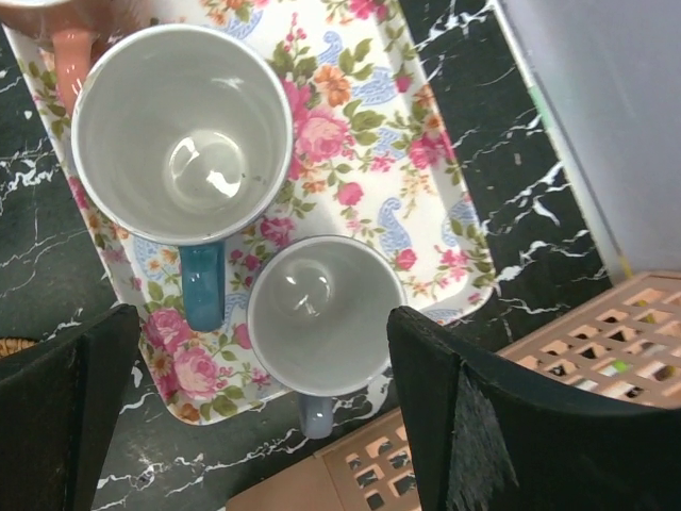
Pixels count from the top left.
Query: How far must you still advance to be level with the small cup at [326, 293]? Reply in plain English.
Result: It's 7.9 centimeters.
Query: is the gripper right of the floral tray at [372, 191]
Result: no
Query: What is the forward (approach-axis) distance from the jaw tips to the reddish handle? Reply in plain English.
Result: About 10.7 centimeters, forward only.
Query: What lateral offset do the fingertips have to make up to be aligned with the reddish handle? Reply in plain English.
Result: My estimate is 7.7 centimeters to the left.
Query: How far away along the pointing direction is the floral tray from the gripper fingertips? Reply in plain English.
Result: The floral tray is 13.2 centimeters ahead.
